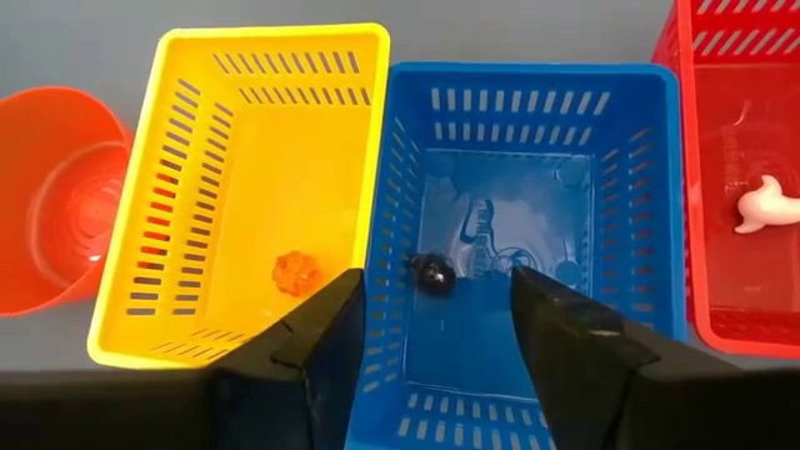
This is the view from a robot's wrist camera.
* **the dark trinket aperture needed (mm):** 19
